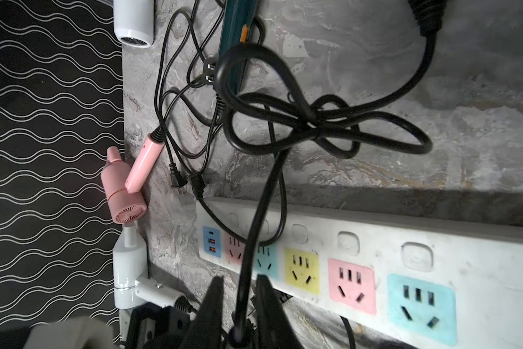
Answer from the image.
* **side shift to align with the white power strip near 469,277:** 0.129 metres right
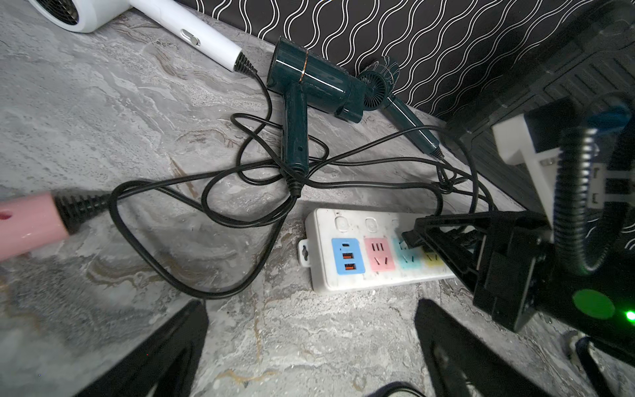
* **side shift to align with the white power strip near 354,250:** 0.043 metres right
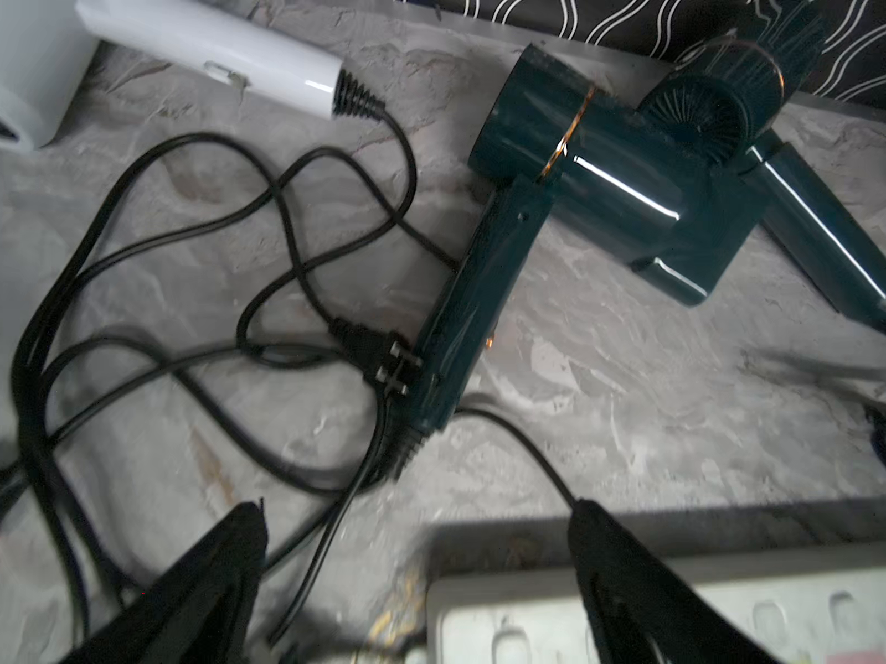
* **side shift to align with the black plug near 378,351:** 0.019 metres left
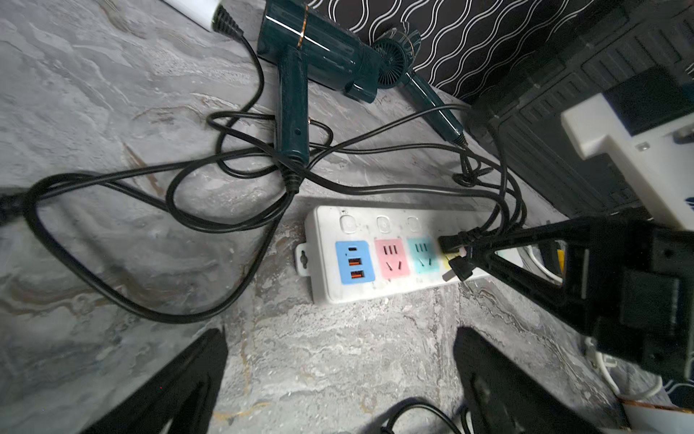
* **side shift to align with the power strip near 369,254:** 0.025 metres right
